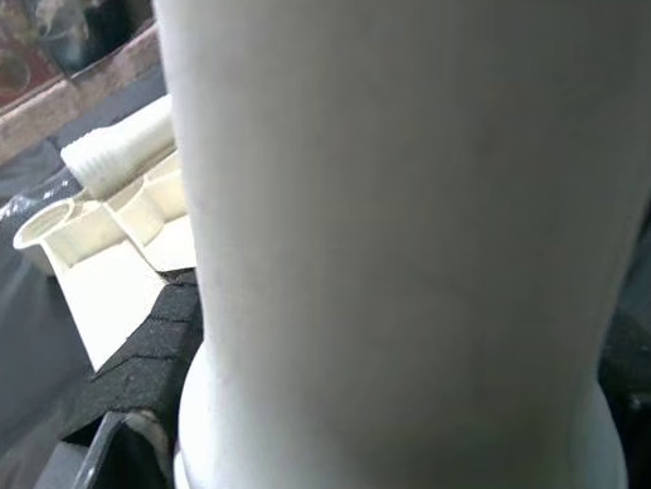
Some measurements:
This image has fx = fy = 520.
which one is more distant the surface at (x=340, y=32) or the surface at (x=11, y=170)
The surface at (x=11, y=170)
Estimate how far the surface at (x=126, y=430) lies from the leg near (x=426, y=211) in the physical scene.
1.7 in
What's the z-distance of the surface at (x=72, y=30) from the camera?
39.9 in
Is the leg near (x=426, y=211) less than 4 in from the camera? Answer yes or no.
Yes
